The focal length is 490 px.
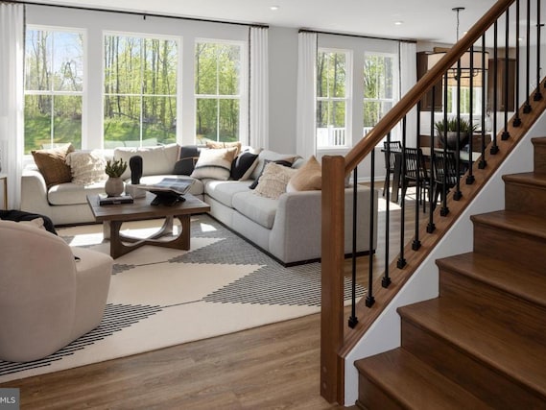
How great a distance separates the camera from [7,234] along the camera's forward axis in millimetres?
2300

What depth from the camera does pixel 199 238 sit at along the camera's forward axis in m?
5.20

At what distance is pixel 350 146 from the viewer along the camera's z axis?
30.6ft

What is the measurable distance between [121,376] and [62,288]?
55 centimetres

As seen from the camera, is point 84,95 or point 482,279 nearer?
point 482,279

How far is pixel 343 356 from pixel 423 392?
365mm

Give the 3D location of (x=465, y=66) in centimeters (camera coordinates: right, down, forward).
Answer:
(273, -196, 704)

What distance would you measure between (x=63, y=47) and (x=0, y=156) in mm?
1726

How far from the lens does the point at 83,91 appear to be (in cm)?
686

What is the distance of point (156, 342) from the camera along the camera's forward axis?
281 centimetres

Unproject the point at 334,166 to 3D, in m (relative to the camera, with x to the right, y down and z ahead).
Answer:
(0.26, -0.16, 2.11)

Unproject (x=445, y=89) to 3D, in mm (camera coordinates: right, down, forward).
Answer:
(822, -549, 2370)

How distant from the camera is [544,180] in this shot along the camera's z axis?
2.38 meters

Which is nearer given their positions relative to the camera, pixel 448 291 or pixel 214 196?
pixel 448 291

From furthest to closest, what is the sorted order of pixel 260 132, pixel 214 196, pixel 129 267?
pixel 260 132, pixel 214 196, pixel 129 267

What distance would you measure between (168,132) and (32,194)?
2.51 m

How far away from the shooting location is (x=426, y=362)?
6.94 ft

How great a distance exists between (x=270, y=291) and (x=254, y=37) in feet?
17.2

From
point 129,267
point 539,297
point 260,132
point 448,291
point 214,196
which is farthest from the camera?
point 260,132

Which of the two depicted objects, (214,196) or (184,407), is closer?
(184,407)

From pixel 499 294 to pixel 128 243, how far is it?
3634 millimetres

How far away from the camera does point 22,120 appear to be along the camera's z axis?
635cm

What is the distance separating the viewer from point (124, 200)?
15.1 feet
